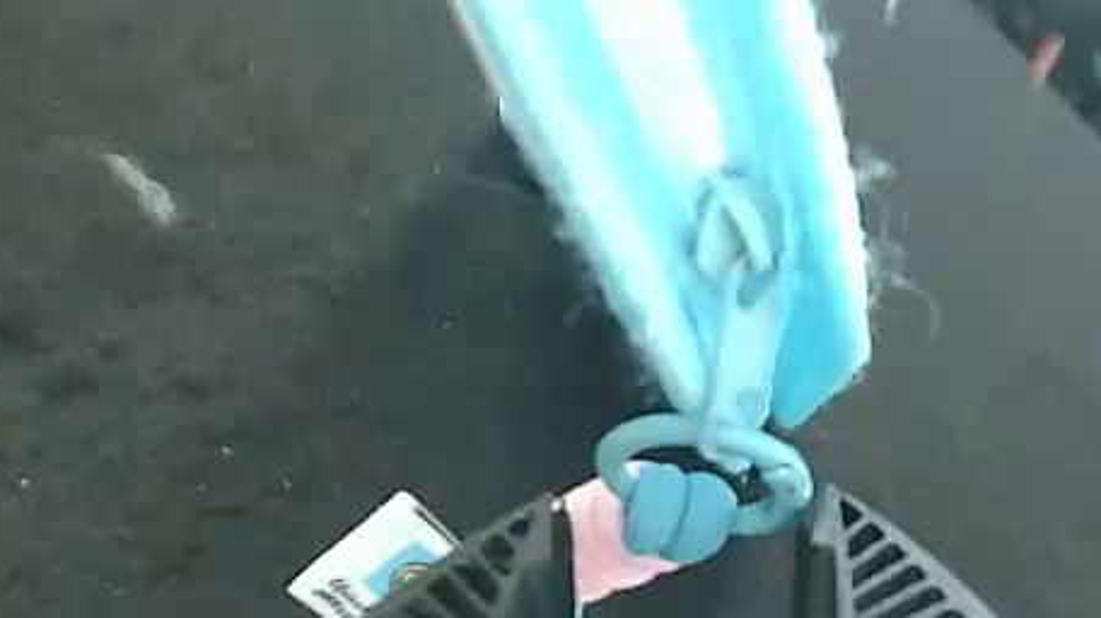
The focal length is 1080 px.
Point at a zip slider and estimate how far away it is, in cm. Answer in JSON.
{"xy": [735, 249], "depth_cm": 12.3}
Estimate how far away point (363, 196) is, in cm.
27.6
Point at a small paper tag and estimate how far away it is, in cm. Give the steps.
Location: (373, 561)
Opposite edges: (311, 610), (433, 515)
Apparent size = √((433 − 311)² + (610 − 515)²) = 155 px
Real size ≈ 3.1 cm
Distance = focal length × real size / apparent size = 1080 × 3.1 / 155 = 21.6 cm
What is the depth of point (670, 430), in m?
0.126
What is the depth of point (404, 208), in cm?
27.9
